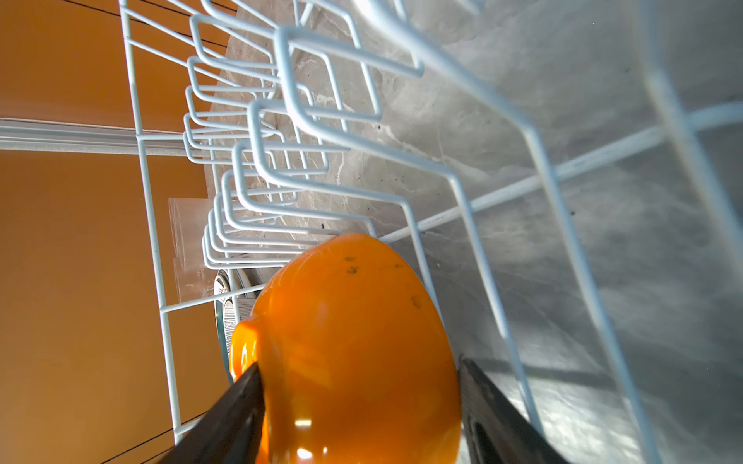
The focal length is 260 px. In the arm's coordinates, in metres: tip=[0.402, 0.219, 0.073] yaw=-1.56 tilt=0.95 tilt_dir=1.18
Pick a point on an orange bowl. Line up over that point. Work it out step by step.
Orange bowl: pixel (353, 321)
Where the gripper would land: (359, 373)
Gap right in the image ≈ 0.004 m
Gap up in the image ≈ 0.022 m
Image right, in the arm's axes = (cos(yaw), sin(yaw)) = (cos(-1.56), sin(-1.56)) = (0.011, -1.000)
Image up, in the arm's axes = (-sin(yaw), cos(yaw)) = (1.000, 0.011)
Move = gap right × image right + gap up × image up = 0.004 × (0.011, -1.000) + 0.022 × (1.000, 0.011) = (0.022, -0.004) m
New position = tip + move = (0.402, 0.219) + (0.022, -0.004) = (0.424, 0.215) m
Length of the move = √(0.022² + (-0.004)²) = 0.022 m
Lined up already (within 0.02 m)? 0.022 ≥ 0.02, so no
